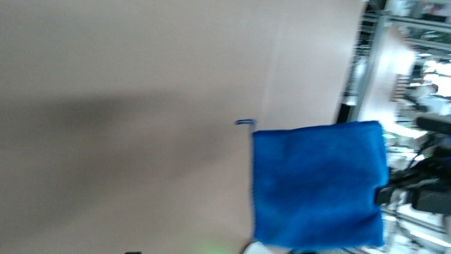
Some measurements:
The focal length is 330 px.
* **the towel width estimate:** 16.4 cm
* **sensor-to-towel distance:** 41.1 cm
